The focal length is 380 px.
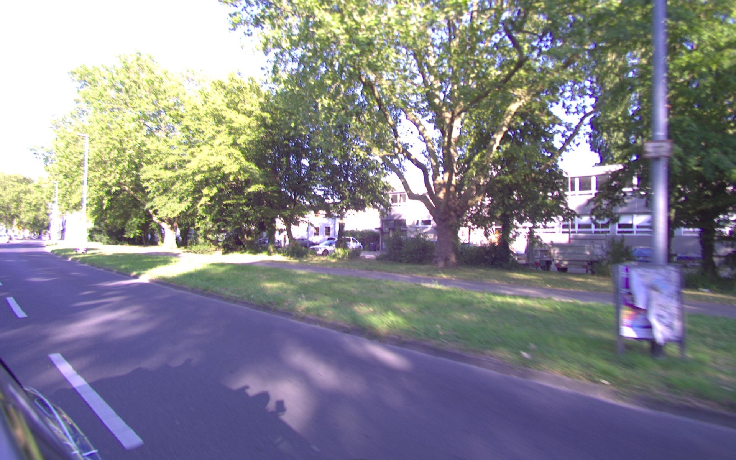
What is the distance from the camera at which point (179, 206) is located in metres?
28.6

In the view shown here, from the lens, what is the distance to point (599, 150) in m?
47.0

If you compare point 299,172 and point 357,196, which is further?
point 299,172

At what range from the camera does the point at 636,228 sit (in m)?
37.0

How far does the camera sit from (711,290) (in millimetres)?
11165

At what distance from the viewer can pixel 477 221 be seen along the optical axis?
2101 centimetres

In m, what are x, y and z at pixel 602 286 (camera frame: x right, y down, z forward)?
(7.10, 1.66, 11.32)

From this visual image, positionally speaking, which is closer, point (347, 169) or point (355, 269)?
point (355, 269)

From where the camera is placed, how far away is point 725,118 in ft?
37.6

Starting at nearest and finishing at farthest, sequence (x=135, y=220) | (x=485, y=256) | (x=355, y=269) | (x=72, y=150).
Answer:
(x=355, y=269) < (x=485, y=256) < (x=72, y=150) < (x=135, y=220)

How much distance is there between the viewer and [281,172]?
2845 centimetres

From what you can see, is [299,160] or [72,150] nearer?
[299,160]

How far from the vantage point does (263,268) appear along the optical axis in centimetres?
1457

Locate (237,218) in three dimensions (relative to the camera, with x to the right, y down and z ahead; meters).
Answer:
(-10.28, -0.85, 31.59)

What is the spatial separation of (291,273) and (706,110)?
13448 mm

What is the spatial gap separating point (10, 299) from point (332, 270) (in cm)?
872

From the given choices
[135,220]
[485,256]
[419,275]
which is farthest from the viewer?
[135,220]

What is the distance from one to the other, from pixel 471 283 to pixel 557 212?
32.8 feet

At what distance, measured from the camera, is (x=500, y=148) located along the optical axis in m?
17.1

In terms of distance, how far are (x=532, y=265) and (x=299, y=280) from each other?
12606 millimetres

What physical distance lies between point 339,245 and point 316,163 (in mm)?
7270

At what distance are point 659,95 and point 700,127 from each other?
24.8ft

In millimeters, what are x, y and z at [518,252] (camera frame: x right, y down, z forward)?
(7625, 1126, 18647)
